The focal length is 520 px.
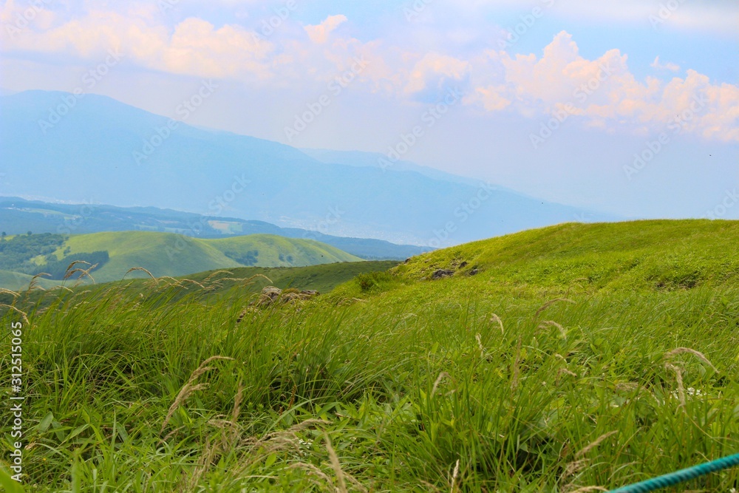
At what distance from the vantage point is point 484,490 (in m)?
3.24

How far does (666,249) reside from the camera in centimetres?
2612

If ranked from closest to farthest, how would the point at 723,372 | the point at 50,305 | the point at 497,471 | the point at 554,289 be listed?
the point at 497,471
the point at 723,372
the point at 50,305
the point at 554,289

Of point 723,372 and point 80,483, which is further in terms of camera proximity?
point 723,372

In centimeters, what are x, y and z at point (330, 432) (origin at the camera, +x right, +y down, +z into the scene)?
(-25, 121, 340)

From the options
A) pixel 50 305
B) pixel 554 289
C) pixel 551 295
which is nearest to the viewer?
pixel 50 305

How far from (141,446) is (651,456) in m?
3.60

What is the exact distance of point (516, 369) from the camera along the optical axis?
125 inches

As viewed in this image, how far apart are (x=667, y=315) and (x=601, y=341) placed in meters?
1.83

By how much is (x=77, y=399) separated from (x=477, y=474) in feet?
12.0

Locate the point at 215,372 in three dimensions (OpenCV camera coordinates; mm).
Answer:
(-1449, 1189, 4887)

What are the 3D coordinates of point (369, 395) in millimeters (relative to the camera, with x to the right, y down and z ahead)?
(3, 1310, 4559)

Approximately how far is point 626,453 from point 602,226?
37848 millimetres

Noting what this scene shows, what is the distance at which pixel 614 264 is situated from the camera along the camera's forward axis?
25.6 meters

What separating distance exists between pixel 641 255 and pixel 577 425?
25.5 metres

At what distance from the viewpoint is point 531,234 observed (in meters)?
42.4

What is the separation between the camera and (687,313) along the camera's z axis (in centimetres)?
762

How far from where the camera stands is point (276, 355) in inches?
200

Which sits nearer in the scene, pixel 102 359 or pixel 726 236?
pixel 102 359

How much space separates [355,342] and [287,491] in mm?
2587

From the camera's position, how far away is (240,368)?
463cm

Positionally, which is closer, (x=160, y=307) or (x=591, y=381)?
(x=591, y=381)

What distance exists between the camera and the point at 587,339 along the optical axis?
5809 mm
